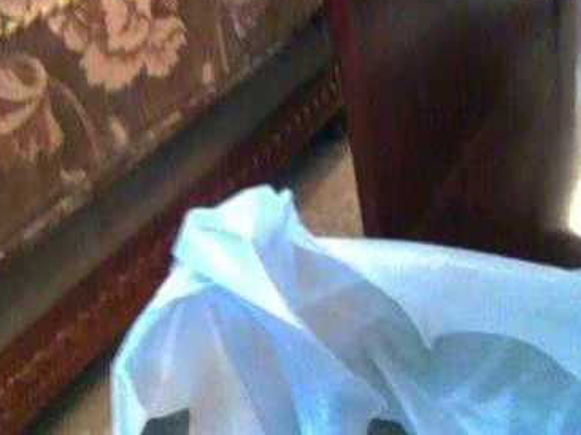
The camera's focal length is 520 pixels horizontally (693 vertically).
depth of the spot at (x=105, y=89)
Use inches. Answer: Roughly 26.6 in from the viewpoint.
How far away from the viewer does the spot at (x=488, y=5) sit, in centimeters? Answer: It's roughly 100.6 cm from the lens.
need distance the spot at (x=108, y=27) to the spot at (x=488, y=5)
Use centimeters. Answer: Somewhere around 69.0 cm.
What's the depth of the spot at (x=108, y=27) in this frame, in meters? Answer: I'd say 0.691 m.
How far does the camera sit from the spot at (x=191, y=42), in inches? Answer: Maybe 31.3 in.
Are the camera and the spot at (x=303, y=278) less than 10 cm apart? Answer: no
